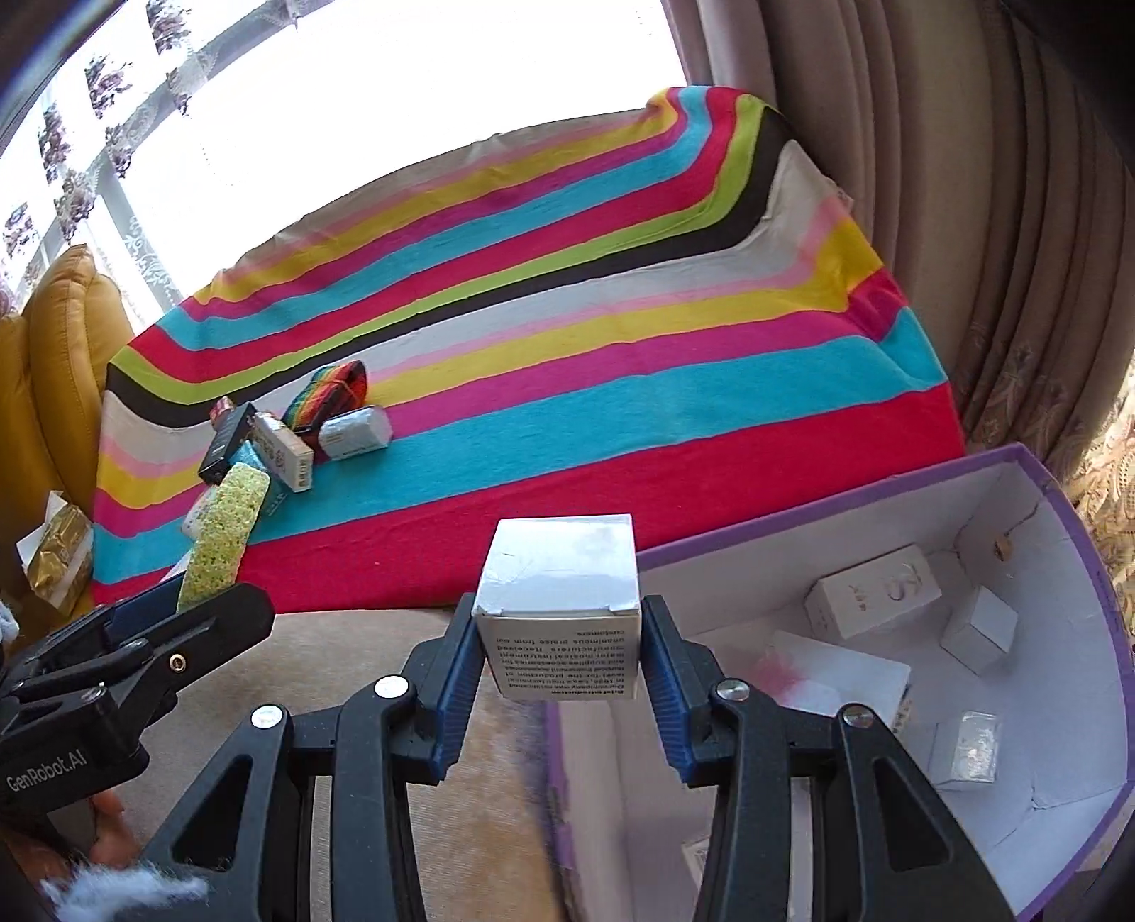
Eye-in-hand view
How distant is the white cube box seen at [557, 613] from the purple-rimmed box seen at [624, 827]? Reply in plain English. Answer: The distance from the purple-rimmed box seen at [624, 827] to the white cube box seen at [557, 613] is 18.9 cm.
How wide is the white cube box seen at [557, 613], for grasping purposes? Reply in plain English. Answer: A gripper closing on the white cube box seen at [557, 613] needs an opening of about 3.9 cm.
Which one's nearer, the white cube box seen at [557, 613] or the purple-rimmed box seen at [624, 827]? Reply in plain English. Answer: The nearer to the camera, of the white cube box seen at [557, 613] and the purple-rimmed box seen at [624, 827], is the white cube box.
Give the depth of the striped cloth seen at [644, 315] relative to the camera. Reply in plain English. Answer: Measured from the camera, the striped cloth seen at [644, 315] is 31.2 cm away.
